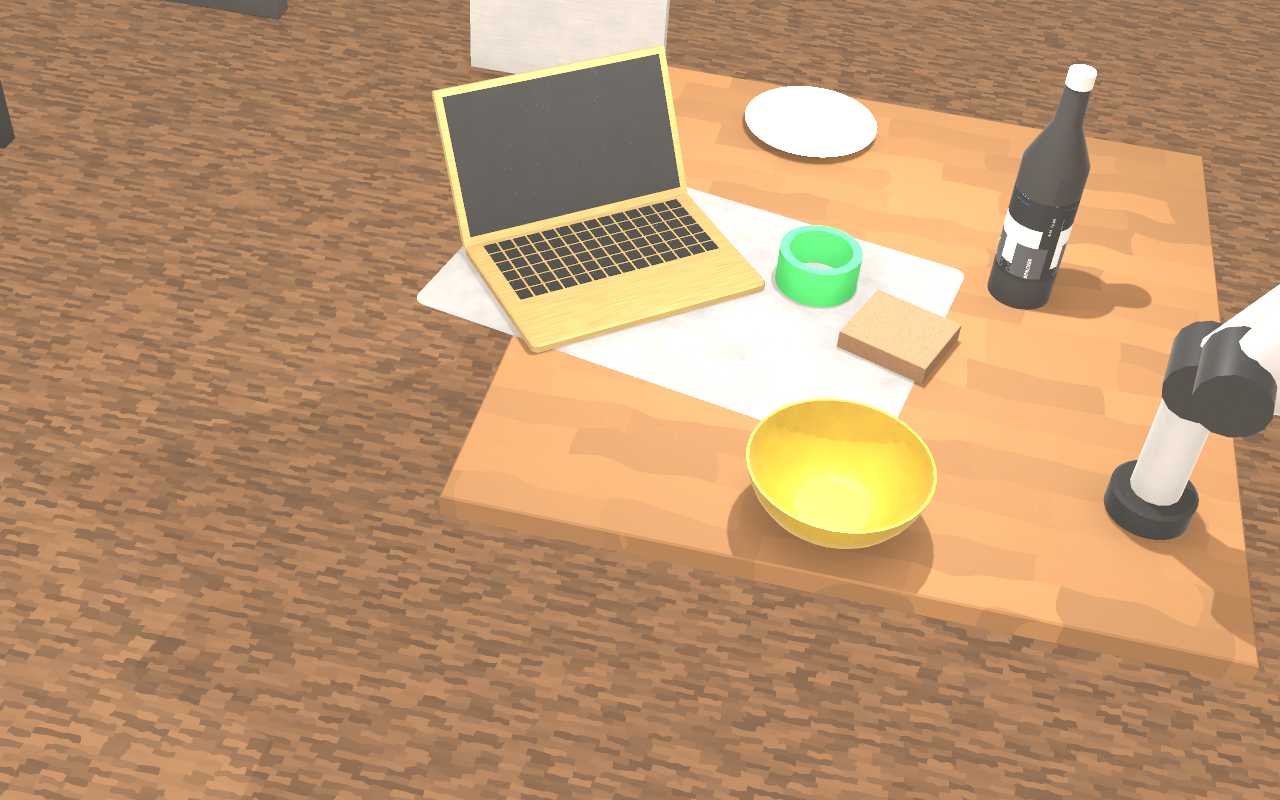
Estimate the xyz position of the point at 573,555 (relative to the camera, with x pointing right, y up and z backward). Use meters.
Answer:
(-0.103, -0.241, -2.314)

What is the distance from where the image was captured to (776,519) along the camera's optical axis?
144.8cm

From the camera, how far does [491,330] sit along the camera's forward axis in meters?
2.703

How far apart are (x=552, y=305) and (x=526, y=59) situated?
174.8cm

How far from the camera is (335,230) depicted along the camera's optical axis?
2896 mm

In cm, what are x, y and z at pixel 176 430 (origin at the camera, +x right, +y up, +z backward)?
(-76.4, -5.0, -246.3)

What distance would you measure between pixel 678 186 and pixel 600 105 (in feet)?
0.485

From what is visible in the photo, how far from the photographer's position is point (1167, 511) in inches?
59.16

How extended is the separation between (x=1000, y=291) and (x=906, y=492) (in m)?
0.394

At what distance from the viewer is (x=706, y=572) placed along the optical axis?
2305 mm

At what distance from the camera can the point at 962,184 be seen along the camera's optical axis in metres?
1.984

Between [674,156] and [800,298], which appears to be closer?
[800,298]

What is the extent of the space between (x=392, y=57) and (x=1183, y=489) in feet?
7.726

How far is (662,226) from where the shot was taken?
1.848 m

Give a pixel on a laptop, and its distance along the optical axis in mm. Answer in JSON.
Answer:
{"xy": [582, 199], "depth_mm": 1847}

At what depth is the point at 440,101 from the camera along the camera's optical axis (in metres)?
1.748

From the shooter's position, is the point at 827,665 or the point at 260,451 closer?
the point at 827,665

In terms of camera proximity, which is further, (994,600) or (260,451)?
(260,451)
